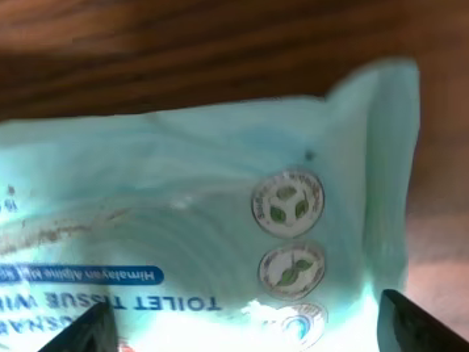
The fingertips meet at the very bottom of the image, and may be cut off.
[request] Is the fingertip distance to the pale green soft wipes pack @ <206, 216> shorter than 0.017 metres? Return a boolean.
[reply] false
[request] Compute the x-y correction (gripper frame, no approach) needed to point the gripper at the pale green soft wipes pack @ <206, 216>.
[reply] 0.006 metres to the left, then 0.027 metres up
